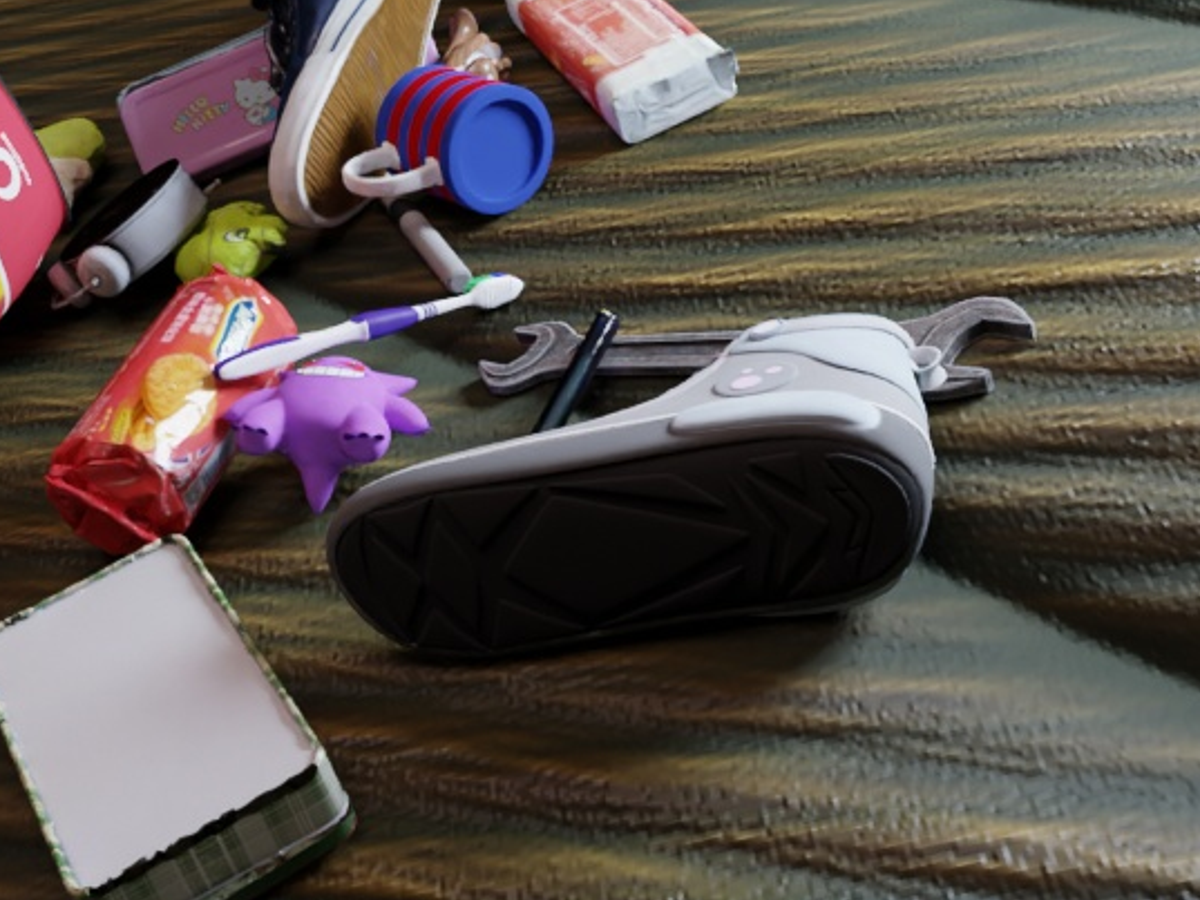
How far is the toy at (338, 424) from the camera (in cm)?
101.1
